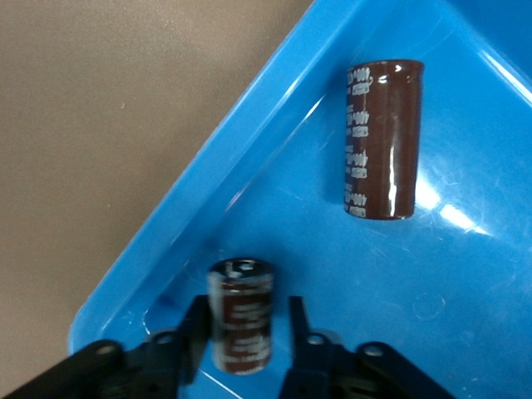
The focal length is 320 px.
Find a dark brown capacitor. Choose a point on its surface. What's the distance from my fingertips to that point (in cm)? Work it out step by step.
Where the fingertips would meet: pixel (248, 324), depth ≈ 16.4 cm
Dark brown capacitor: pixel (383, 87), depth ≈ 12.0 cm
Ahead = object depth - fingertip depth = 12.0 - 16.4 = -4.4 cm
Right of the fingertips ≈ 5.3 cm
Down from the fingertips ≈ -10.5 cm
Distance = sqrt(ahead^2 + right^2 + down^2) = sqrt((-4.4)^2 + 5.3^2 + (-10.5)^2) = 12.6 cm
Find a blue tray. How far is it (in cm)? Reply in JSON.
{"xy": [435, 284], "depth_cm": 16.5}
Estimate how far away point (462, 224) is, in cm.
15.8
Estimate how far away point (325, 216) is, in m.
0.158
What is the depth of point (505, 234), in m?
0.159
